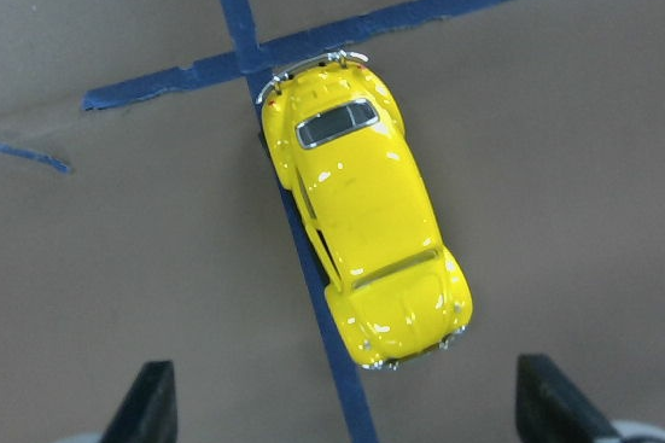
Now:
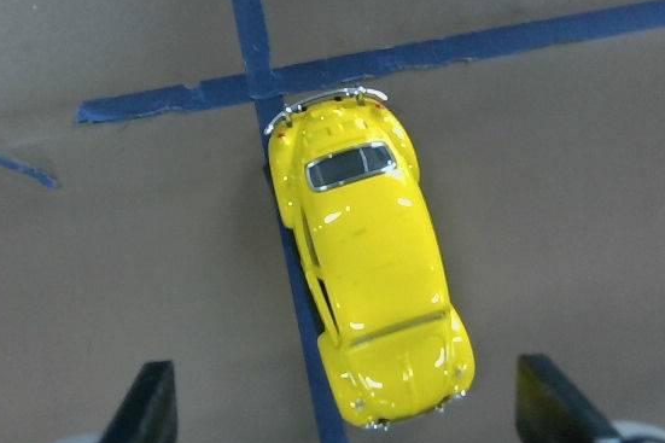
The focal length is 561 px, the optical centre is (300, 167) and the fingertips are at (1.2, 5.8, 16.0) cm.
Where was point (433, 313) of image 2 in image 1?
[426, 251]
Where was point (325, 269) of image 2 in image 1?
[321, 220]
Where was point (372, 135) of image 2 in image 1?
[355, 93]
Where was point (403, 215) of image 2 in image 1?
[390, 162]
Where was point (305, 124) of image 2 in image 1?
[293, 90]
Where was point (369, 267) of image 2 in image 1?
[361, 214]
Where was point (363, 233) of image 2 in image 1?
[354, 182]
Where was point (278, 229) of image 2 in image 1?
[278, 193]
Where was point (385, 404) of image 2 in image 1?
[392, 344]
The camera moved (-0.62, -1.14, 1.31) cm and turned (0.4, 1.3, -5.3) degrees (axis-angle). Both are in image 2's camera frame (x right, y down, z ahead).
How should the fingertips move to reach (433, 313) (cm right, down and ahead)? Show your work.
Same point in image 1: (426, 251)
Lens distortion: small
Corrected for the turn = (426, 251) rotated by (-0.4, -1.3, 5.3) degrees = (404, 265)
Parallax in y = 265 − 313 = -48 px
Pixels from centre = 265 − 167 = 98 px
Depth = (focal length × move down − pixels from centre × move ahead) / parallax = (561 × (-1.14) − 98 × 1.31) / (-48) = (-639.54 − 128.38) / (-48) = -767.92 / (-48) = 16.0 cm
Right of the camera = (x − centre x) × depth / focal length = (433 − 300) × 16.0 / 561 = 3.8 cm
Down from the camera = (y − centre y) × depth / focal length = (313 − 167) × 16.0 / 561 = 4.2 cm
From the fingertips = (right, down, depth) − fingertips = (3.8, 4.2, 16.0) − (1.2, 5.8, 16.0) = (2.6, -1.6, 0.0) cm
If I closed now, would that point be between the fingertips? maybe
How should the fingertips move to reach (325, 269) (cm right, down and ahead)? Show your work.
Same point in image 1: (321, 220)
Lens distortion: small
Corrected for the turn = (321, 220) rotated by (-0.4, -1.3, 5.3) degrees = (303, 225)
Parallax in y = 225 − 269 = -44 px
Pixels from centre = 225 − 167 = 58 px
Depth = (focal length × move down − pixels from centre × move ahead) / parallax = (561 × (-1.14) − 58 × 1.31) / (-44) = (-639.54 − 75.98) / (-44) = -715.52 / (-44) = 16.3 cm
Right of the camera = (x − centre x) × depth / focal length = (325 − 300) × 16.3 / 561 = 0.7 cm
Down from the camera = (y − centre y) × depth / focal length = (269 − 167) × 16.3 / 561 = 3.0 cm
From the fingertips = (right, down, depth) − fingertips = (0.7, 3.0, 16.3) − (1.2, 5.8, 16.0) = (-0.5, -2.8, 0.3) cm
If I closed now, would that point be between the fingertips? no
